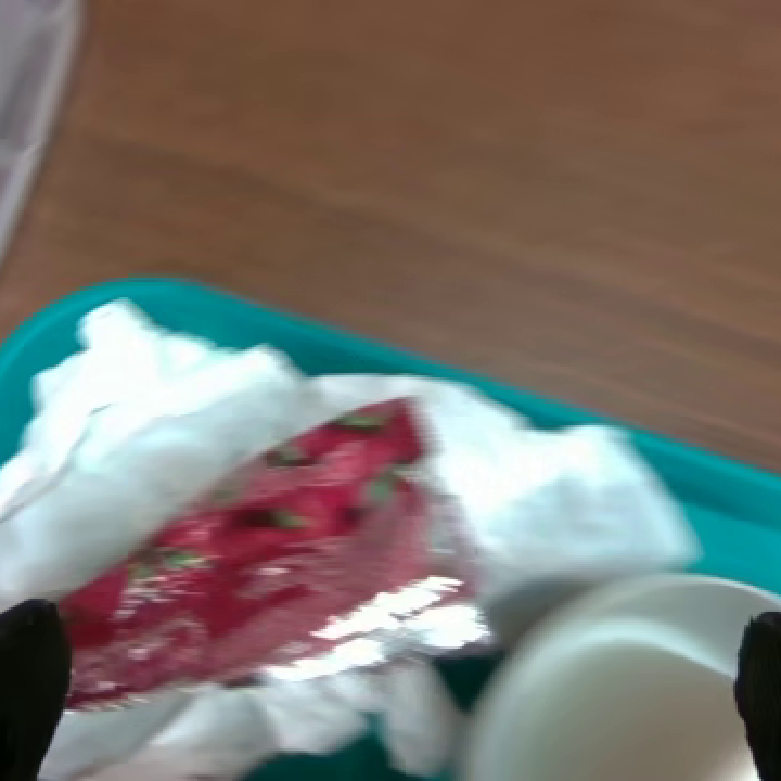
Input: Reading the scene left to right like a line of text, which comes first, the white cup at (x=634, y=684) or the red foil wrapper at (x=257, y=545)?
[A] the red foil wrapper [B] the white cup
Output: A
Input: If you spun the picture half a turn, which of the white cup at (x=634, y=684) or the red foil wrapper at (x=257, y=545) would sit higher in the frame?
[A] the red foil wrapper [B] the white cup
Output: B
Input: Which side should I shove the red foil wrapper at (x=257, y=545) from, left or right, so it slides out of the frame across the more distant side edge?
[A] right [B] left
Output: B
